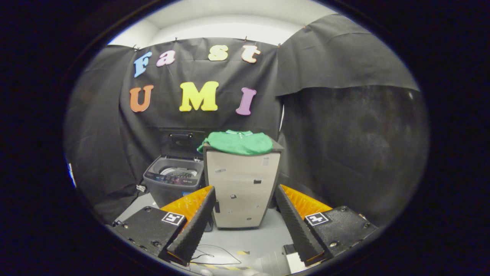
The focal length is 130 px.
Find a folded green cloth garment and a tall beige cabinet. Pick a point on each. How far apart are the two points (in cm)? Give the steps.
Folded green cloth garment: pixel (237, 142), depth: about 60.2 cm
Tall beige cabinet: pixel (241, 188), depth: about 63.9 cm
Difference in the image plane: about 28.3 cm
Depth difference = 63.9 - 60.2 = 3.7 cm
Straight-line distance = sqrt(difference in the image plane^2 + depth difference^2) = sqrt(28.3^2 + 3.7^2) = 28.5 cm
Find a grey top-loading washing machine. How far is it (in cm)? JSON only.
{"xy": [173, 183], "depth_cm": 57.5}
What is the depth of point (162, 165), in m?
0.761
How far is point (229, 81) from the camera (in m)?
1.018
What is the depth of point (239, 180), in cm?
61.9
